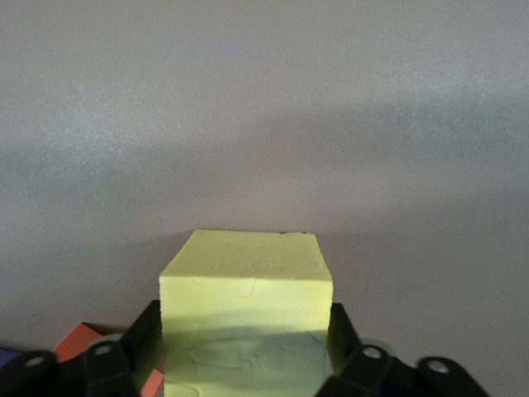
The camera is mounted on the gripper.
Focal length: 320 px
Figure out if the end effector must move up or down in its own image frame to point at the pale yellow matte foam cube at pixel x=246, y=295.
From the wrist cam's viewpoint, getting the tool on the pale yellow matte foam cube at pixel x=246, y=295 means going up.
